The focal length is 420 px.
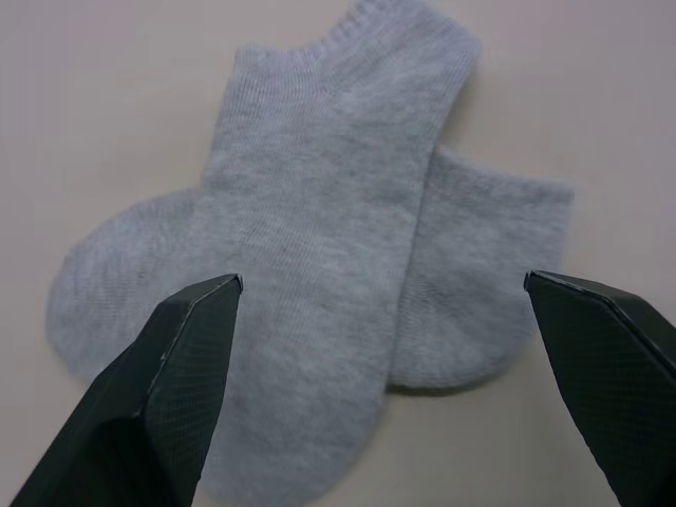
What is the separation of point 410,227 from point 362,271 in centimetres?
1.8

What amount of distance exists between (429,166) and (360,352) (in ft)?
0.183

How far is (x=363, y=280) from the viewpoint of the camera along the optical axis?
11.3cm

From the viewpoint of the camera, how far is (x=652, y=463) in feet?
0.203

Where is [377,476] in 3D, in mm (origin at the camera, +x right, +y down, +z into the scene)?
(10, 57, 104)

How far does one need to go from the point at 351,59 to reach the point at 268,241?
7.3 cm

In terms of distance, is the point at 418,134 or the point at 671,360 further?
the point at 418,134

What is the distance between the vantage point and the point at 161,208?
0.494 feet

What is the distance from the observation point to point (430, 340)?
0.359 feet

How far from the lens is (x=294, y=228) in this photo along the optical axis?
0.405 feet

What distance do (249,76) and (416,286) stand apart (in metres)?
0.106

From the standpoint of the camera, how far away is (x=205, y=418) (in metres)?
0.074

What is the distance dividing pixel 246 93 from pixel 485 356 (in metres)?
0.124

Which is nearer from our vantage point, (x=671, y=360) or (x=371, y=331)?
(x=671, y=360)

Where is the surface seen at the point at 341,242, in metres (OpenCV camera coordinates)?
(0.001, -0.003, 0.119)

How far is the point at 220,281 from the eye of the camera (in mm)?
93

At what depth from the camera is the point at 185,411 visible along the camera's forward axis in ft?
0.213

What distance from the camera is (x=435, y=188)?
11.8cm

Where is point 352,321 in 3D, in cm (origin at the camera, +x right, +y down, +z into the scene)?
(0.4, 1.8, 11.1)

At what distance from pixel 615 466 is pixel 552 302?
0.103 feet

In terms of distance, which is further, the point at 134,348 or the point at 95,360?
the point at 95,360
